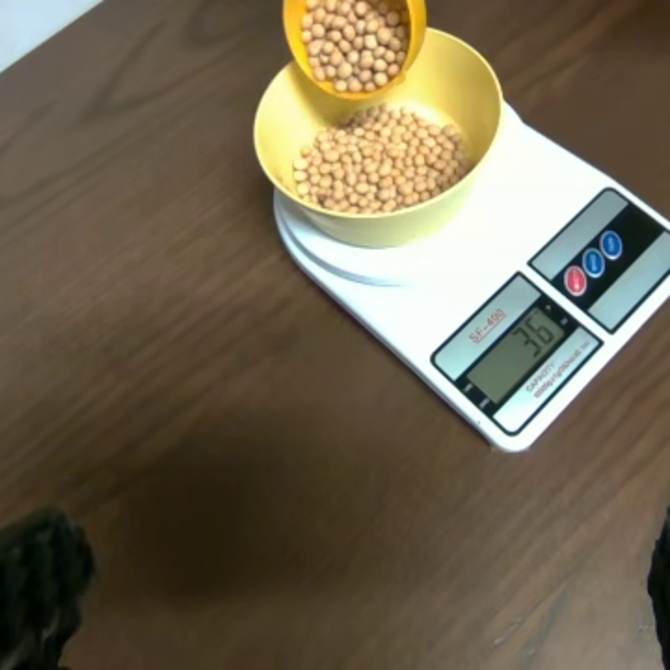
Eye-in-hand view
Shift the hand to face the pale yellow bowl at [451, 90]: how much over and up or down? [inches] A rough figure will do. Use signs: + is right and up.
2, 2
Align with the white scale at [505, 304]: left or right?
right
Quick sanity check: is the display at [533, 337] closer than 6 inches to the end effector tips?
No
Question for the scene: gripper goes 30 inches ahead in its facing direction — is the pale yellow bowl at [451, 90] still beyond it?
No
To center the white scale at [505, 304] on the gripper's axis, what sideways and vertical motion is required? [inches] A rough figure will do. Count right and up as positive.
3, -2
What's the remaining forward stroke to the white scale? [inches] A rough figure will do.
8
